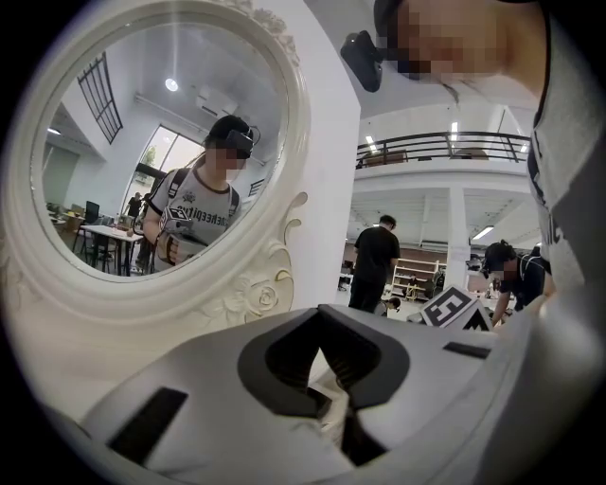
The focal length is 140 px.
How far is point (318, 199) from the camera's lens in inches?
16.47

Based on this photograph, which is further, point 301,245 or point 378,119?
point 378,119

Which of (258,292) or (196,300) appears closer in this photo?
(196,300)

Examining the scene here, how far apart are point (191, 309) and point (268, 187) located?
0.767ft

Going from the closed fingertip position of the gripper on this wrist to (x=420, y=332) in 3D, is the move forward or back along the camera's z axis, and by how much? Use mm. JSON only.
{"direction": "back", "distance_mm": 56}

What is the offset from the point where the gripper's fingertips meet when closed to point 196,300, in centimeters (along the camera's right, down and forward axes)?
(-16.4, 3.0, 5.0)

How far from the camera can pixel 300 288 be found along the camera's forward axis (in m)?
0.392

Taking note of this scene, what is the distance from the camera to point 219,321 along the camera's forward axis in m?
0.196

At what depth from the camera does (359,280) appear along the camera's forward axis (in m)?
1.460

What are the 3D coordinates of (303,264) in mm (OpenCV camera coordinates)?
(-14, 65, 393)

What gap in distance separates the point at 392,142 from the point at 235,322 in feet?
11.250

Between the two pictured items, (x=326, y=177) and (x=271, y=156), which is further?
(x=326, y=177)

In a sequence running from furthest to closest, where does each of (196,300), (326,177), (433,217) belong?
(433,217)
(326,177)
(196,300)

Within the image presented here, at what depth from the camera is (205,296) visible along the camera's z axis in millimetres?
172

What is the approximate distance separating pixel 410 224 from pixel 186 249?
4.061 m

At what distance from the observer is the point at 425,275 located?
3.369 metres

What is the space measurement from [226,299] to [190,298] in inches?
2.40

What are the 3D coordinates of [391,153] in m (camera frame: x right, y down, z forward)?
(1.570, -1.662, 2.233)

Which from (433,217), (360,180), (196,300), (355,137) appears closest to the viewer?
(196,300)

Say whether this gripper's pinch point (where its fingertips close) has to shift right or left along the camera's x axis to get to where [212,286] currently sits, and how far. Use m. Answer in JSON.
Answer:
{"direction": "left", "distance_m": 0.146}

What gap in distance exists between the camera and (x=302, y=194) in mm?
294

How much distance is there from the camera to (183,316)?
0.150 m

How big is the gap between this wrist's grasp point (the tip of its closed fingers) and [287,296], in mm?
211

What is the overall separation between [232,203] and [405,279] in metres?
4.712

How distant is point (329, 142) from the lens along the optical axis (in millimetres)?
435

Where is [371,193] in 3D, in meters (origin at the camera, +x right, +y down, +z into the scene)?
(1.082, -0.821, 2.269)

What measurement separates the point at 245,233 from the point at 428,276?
4.785 metres
